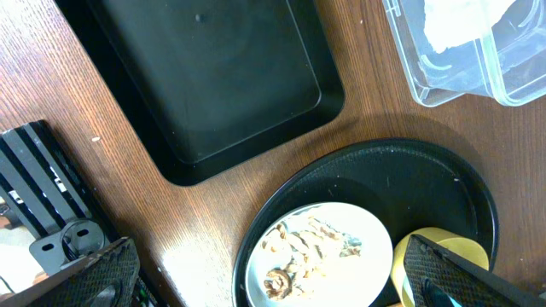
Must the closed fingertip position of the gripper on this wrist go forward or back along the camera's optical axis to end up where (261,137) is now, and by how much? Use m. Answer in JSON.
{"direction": "forward", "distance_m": 0.201}

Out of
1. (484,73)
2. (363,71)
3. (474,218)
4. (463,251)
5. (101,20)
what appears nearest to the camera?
(484,73)

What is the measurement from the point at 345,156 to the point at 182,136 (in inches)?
7.10

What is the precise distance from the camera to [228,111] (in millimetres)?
288

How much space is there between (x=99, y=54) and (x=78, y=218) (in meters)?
0.159

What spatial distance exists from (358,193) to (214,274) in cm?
20.2

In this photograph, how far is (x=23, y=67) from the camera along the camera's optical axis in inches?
9.74

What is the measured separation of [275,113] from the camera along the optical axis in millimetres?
298

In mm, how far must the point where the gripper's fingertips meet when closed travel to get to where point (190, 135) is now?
218

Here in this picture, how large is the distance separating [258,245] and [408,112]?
0.233 meters

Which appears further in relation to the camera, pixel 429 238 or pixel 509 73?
pixel 429 238

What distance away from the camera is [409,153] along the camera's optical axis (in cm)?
33.3

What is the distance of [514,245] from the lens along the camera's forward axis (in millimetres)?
412

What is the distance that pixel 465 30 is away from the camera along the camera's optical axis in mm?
239

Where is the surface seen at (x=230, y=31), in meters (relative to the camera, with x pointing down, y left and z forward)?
(-0.120, 0.042, 0.269)

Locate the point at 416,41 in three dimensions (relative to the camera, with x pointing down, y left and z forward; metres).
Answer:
(-0.119, -0.151, 0.291)

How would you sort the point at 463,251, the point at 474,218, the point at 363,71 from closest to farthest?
the point at 363,71, the point at 463,251, the point at 474,218

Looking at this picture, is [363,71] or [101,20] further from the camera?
[363,71]

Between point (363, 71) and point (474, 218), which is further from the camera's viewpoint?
point (474, 218)

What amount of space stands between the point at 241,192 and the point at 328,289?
17.8 centimetres

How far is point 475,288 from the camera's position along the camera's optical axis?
0.208 feet

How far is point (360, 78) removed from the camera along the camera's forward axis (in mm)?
303

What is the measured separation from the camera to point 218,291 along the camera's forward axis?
0.345 metres

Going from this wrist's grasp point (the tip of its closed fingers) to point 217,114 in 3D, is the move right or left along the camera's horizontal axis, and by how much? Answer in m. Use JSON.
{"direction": "left", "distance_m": 0.058}

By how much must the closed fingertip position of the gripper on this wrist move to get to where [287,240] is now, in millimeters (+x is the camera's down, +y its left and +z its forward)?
(69, -18, 235)

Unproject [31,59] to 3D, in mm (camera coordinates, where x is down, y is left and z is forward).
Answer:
(-85, 218, 247)

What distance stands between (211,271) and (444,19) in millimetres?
367
